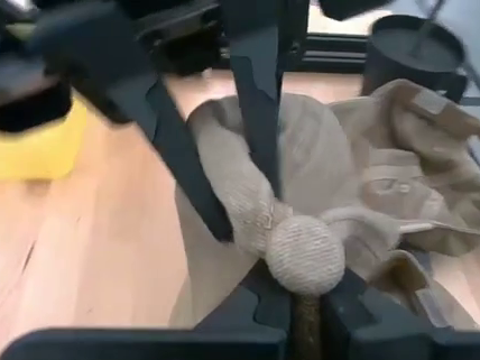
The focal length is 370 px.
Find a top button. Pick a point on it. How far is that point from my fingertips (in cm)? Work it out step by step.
Where the fingertips would meet: pixel (290, 261), depth ~ 10.9 cm
Top button: pixel (304, 252), depth ~ 7.6 cm
Forward = object depth - fingertip depth = 7.6 - 10.9 = -3.3 cm
Right of the fingertips ~ 0.0 cm
Down from the fingertips ~ -0.7 cm
Straight-line distance = sqrt(forward**2 + right**2 + down**2) = sqrt((-3.3)**2 + 0.0**2 + (-0.7)**2) = 3.4 cm
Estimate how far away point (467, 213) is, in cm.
38.3
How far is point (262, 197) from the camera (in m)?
0.10
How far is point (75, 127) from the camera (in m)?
0.40
